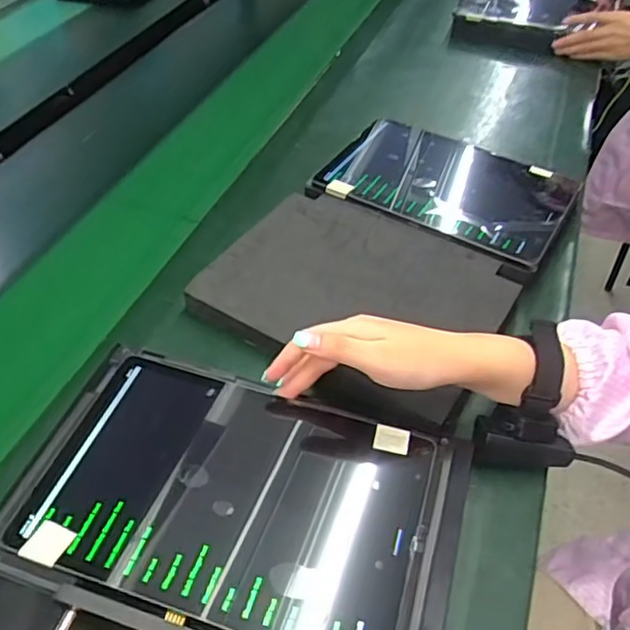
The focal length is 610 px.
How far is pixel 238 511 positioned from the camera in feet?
1.351

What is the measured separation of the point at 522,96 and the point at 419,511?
0.759 meters

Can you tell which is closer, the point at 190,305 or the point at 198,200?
the point at 190,305

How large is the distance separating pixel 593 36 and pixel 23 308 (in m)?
0.995

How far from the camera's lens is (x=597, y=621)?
0.521 meters

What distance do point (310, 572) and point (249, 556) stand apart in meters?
0.040

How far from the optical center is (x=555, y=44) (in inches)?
41.22

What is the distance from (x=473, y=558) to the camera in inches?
16.73

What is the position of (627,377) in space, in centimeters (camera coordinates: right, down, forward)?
(23.0, 4.6, 45.0)

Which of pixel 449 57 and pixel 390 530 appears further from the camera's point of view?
pixel 449 57

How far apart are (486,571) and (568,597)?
20.5 centimetres

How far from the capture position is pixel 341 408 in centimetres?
47.5

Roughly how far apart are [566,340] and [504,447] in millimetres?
96

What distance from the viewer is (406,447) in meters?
0.449

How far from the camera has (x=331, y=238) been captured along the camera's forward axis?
629mm

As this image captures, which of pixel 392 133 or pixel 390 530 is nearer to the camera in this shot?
pixel 390 530

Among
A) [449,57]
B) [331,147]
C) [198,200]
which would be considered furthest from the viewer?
[449,57]

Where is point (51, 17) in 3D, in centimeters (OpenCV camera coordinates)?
(-50.3, -56.9, 117.0)

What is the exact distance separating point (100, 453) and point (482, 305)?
35.8cm

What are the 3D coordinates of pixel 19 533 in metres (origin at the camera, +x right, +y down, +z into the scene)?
(-0.191, 0.142, 0.397)

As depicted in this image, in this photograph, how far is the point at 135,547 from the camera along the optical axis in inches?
15.48

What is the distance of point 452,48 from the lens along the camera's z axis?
106.8 centimetres

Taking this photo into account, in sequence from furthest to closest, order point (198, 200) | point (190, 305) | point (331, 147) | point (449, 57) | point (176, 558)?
point (449, 57)
point (331, 147)
point (198, 200)
point (190, 305)
point (176, 558)
